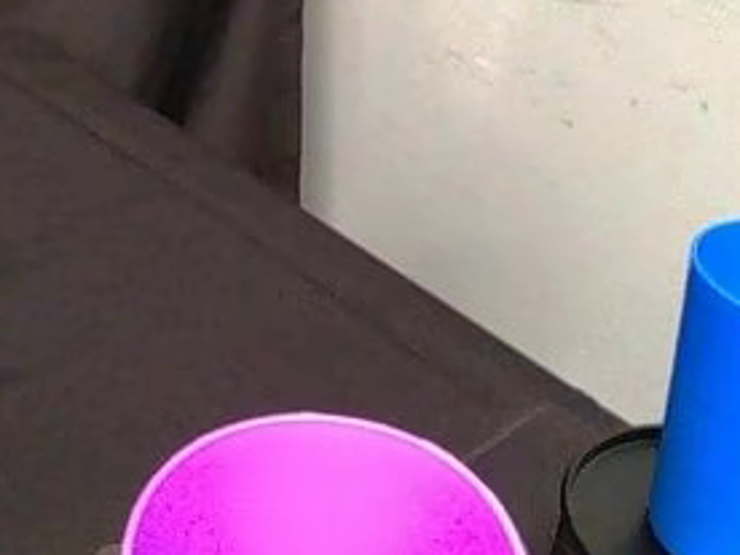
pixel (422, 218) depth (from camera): 0.990 meters
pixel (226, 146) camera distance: 1.022 meters
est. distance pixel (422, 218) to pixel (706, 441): 0.729 meters
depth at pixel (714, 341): 0.256 meters
